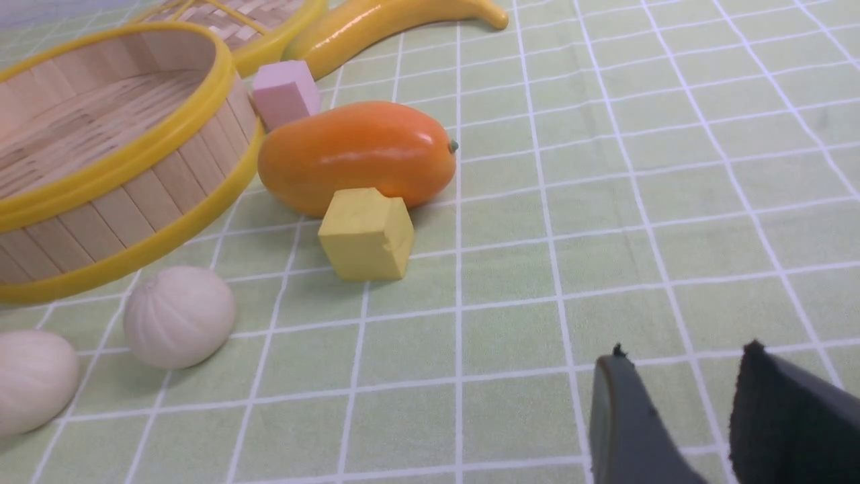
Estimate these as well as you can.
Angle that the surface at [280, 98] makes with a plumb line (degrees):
7 degrees
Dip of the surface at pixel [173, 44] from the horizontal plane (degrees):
81 degrees
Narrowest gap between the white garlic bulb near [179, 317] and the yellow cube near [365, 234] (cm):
5.0 cm
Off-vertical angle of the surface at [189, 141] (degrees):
5 degrees
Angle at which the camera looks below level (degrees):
42 degrees
